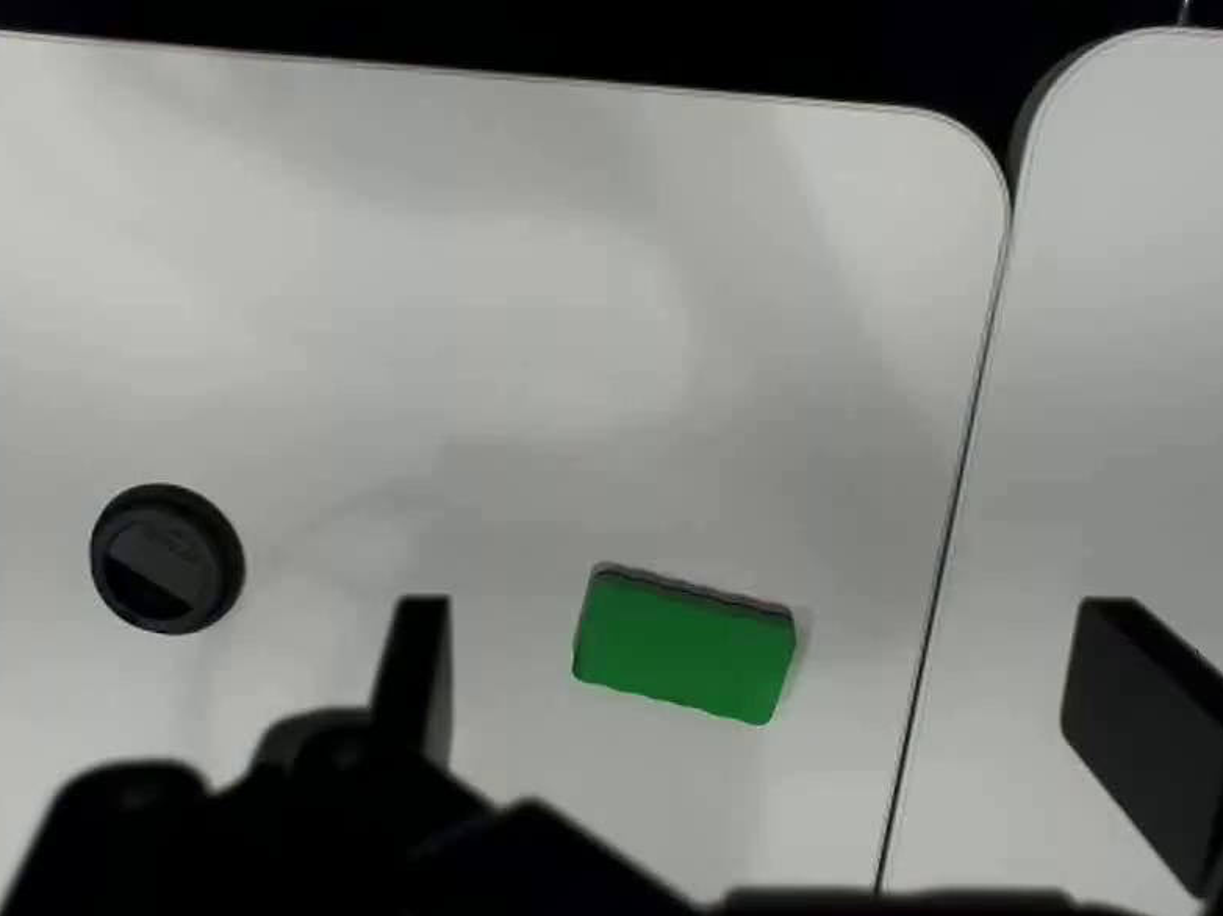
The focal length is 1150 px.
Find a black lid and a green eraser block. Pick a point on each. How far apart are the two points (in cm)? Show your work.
Black lid: at (166, 557), depth ≈ 58.6 cm
Green eraser block: at (681, 643), depth ≈ 57.5 cm
Gap in the image plane ≈ 26.5 cm
Depth gap = 58.6 - 57.5 = 1.1 cm
Total distance = √(gap in the image plane² + depth gap²) = √(26.5² + 1.1²) = 26.5 cm
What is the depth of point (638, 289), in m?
0.534
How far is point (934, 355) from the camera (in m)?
0.534
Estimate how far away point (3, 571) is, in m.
0.599
